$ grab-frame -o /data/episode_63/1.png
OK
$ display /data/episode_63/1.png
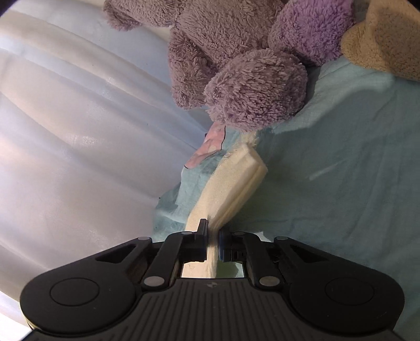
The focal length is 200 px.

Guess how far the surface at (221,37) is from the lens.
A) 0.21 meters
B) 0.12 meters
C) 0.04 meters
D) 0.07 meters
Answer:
A
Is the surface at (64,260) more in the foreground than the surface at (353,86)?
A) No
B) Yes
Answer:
A
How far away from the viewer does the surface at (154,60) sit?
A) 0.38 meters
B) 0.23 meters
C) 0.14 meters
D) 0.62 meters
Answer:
A
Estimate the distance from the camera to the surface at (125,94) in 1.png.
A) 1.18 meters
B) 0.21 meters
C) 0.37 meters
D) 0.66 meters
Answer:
C
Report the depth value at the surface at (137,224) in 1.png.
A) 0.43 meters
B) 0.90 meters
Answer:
A
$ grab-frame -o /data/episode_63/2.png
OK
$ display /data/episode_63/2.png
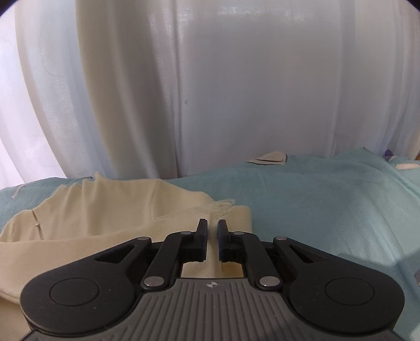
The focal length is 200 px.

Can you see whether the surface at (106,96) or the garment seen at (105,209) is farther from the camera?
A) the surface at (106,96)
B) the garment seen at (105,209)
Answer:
A
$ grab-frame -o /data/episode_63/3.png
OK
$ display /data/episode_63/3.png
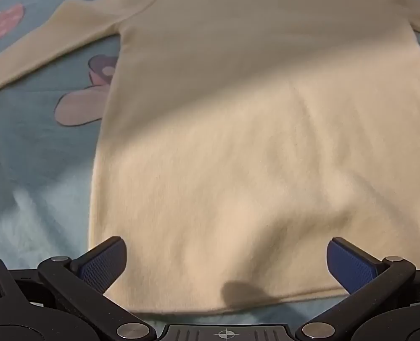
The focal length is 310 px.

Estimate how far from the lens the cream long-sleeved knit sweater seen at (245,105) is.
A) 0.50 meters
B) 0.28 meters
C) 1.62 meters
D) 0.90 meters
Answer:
B
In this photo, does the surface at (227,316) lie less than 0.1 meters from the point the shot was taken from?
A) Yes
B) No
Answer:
B
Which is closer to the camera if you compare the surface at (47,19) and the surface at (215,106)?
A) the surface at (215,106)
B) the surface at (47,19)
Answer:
A
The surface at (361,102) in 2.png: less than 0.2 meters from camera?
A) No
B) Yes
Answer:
A
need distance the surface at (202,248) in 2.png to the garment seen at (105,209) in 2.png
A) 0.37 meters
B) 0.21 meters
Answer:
B
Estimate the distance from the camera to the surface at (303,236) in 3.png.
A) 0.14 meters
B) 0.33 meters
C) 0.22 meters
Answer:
C
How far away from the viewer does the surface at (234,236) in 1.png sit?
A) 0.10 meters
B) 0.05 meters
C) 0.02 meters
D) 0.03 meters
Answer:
A
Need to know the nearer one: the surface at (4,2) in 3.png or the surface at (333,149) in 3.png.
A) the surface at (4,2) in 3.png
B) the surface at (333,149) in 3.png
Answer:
B
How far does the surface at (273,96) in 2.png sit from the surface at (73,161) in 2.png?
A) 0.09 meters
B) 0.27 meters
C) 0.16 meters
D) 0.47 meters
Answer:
D
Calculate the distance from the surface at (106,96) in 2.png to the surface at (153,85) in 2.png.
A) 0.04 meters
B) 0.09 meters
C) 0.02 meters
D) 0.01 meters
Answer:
B
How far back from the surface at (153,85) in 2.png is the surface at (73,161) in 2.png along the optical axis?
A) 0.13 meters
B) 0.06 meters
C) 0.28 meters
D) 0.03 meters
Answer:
B
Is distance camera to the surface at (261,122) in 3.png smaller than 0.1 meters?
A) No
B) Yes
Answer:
A
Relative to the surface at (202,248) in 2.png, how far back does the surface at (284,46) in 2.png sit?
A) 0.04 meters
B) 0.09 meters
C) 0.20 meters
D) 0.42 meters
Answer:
C
